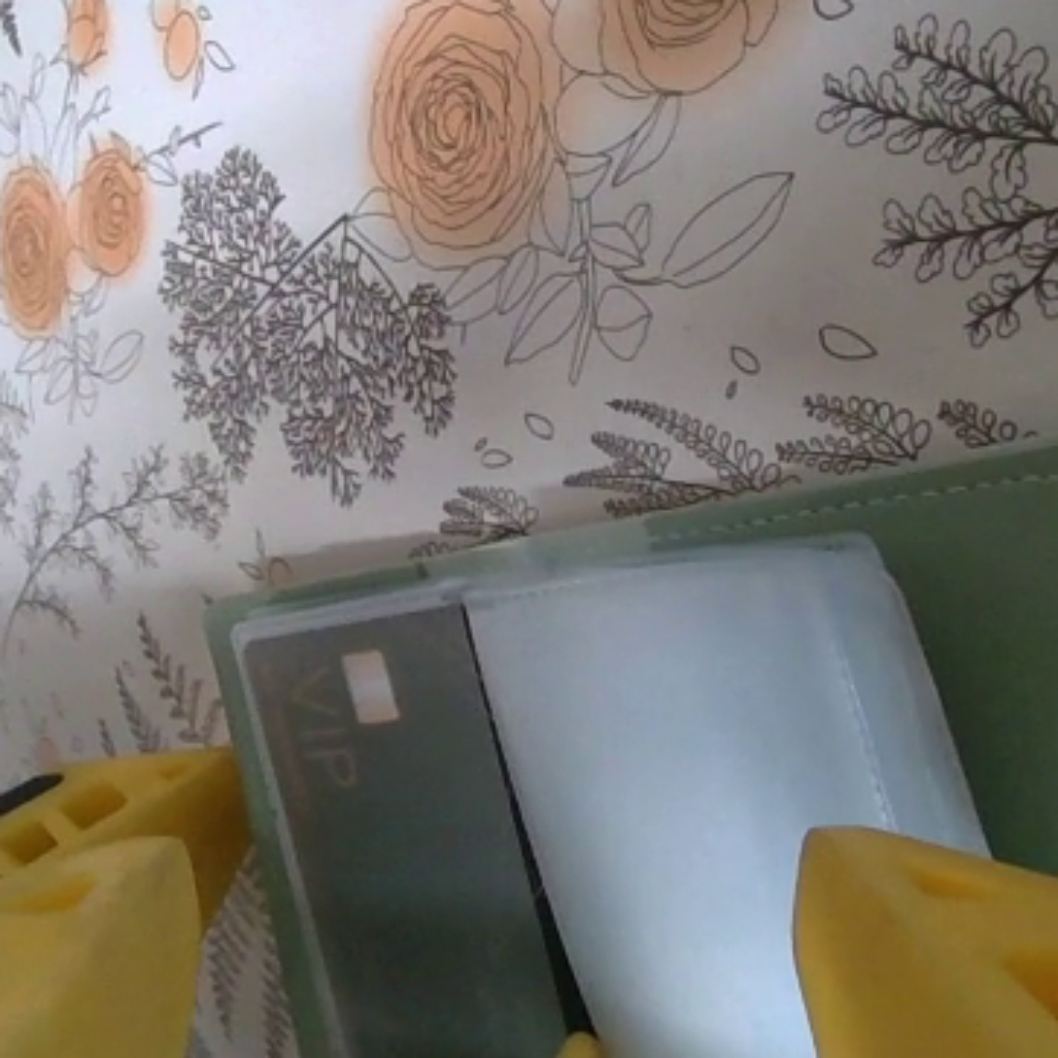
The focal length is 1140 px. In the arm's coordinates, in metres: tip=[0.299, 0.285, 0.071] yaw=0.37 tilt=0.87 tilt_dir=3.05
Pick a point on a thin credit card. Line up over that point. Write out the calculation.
Thin credit card: pixel (438, 954)
Going straight down, the gripper lands at: (794, 746)
Error right in the image ≈ -0.062 m
Error up in the image ≈ -0.048 m
Image right, in the arm's axes = (cos(yaw), sin(yaw)) = (cos(0.37), sin(0.37)) = (0.932, 0.362)
Image up, in the arm's axes = (-sin(yaw), cos(yaw)) = (-0.362, 0.932)
Move = error right × image right + error up × image up = -0.062 × (0.932, 0.362) + (-0.048) × (-0.362, 0.932) = (-0.040, -0.067) m
New position = tip + move = (0.299, 0.285) + (-0.040, -0.067) = (0.259, 0.218) m
Length of the move = √((-0.040)² + (-0.067)²) = 0.078 m
Lined up before moving (within 0.02 m)? 0.078 ≥ 0.02, so no
